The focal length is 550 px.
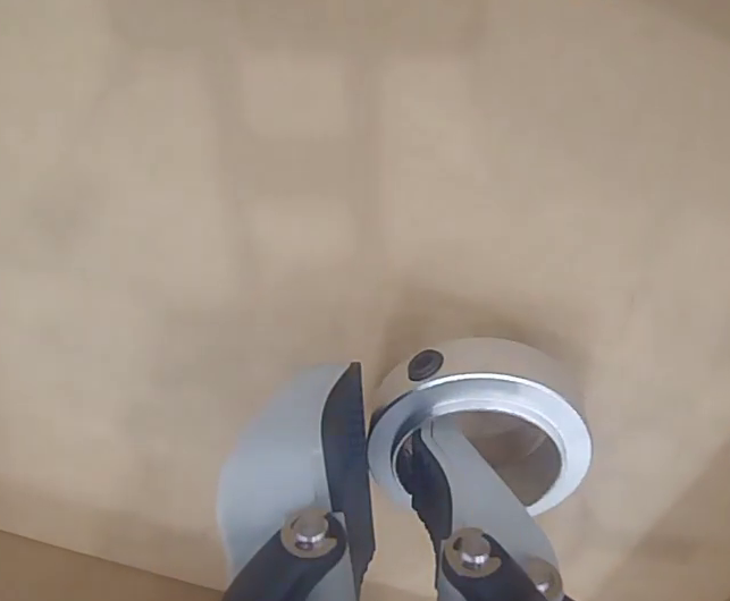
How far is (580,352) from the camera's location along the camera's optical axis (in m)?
0.129

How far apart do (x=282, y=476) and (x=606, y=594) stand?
4.89 inches

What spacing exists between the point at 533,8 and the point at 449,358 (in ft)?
0.223

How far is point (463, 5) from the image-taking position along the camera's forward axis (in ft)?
0.354

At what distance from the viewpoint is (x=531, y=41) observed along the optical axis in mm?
109

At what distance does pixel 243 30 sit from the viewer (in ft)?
0.372

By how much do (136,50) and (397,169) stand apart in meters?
0.055

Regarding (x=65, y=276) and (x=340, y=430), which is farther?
(x=65, y=276)

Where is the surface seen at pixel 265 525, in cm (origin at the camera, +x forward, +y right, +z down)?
(9.7, -1.9, 4.2)

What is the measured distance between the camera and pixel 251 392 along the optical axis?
144 millimetres

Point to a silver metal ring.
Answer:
(505, 383)

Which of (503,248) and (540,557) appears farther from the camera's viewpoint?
(503,248)

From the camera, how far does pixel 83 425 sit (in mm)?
153

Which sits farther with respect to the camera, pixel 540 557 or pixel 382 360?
pixel 382 360

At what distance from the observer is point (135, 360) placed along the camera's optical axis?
143 mm

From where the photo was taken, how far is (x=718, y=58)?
10.5 cm

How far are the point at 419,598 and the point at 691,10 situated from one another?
0.547 ft

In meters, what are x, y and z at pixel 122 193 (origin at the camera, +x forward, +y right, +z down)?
(0.128, -0.053, -0.023)
